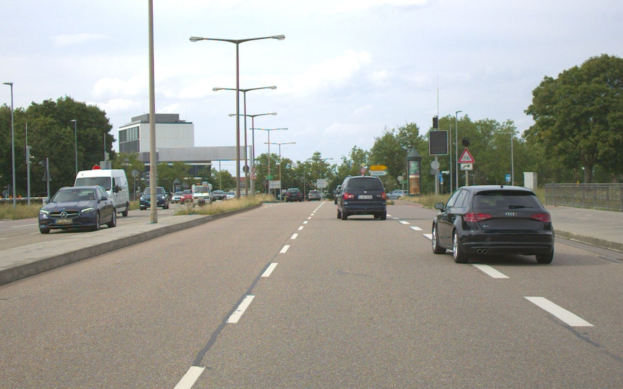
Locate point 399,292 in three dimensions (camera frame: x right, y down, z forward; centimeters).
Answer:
(118, 131, 1606)

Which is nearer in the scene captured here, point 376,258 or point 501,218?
point 501,218

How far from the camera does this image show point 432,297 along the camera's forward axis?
15465 mm

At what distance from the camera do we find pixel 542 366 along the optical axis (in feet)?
31.8

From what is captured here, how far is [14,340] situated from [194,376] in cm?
258

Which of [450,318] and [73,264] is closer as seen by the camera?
[450,318]

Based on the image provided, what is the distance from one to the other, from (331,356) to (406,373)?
1006 millimetres

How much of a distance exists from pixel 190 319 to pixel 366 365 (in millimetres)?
3494

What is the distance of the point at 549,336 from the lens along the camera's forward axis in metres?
11.6

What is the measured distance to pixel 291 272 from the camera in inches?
769

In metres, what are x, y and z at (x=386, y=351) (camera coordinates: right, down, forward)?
(0.67, 1.38, 10.58)

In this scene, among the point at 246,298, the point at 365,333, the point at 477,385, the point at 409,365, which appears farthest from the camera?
the point at 246,298

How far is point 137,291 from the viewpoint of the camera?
636 inches

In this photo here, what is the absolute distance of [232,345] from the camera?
10871mm

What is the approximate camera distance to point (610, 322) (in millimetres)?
12877

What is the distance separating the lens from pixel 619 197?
1807 inches

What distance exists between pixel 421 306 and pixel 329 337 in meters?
3.13

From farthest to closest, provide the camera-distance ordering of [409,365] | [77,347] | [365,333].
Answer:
[365,333], [77,347], [409,365]

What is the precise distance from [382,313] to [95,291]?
4.47 meters

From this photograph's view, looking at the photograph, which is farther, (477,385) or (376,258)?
(376,258)

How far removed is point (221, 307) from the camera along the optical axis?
46.5 ft

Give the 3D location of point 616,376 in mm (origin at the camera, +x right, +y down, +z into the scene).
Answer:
(2320, 1376, 9135)

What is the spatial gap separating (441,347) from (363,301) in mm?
4172
